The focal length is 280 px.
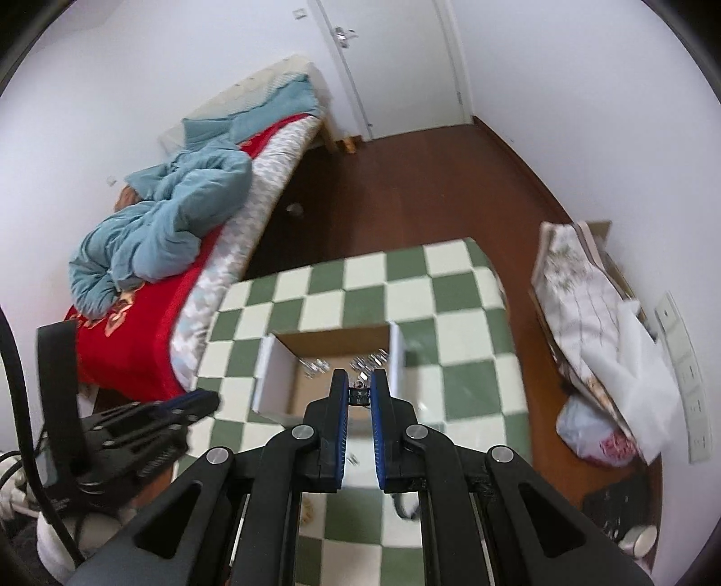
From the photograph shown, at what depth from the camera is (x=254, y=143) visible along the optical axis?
4.425 feet

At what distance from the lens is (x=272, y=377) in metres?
0.368

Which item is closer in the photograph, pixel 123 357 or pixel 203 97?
pixel 123 357

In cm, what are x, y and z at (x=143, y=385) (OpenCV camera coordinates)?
(-63.7, 23.3, 61.6)

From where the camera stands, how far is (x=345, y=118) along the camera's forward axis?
1.866m

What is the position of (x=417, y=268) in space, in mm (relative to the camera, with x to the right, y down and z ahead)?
(103, -65, 475)

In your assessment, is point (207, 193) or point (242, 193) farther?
point (242, 193)

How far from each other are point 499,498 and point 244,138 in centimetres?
213.5

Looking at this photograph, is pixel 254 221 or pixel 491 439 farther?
pixel 254 221

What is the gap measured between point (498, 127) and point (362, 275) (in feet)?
5.558

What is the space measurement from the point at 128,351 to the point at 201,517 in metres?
0.783

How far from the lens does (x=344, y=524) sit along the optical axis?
268mm

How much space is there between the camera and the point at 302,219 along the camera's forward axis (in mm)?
1550

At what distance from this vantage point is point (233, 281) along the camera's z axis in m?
0.700

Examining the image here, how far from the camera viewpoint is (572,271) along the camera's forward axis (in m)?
0.575

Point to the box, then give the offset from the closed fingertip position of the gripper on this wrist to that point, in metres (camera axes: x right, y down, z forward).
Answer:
[271, 374], offset (-0.123, 0.059, 0.237)

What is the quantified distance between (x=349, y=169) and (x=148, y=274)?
156.2cm

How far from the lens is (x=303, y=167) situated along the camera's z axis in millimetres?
2074
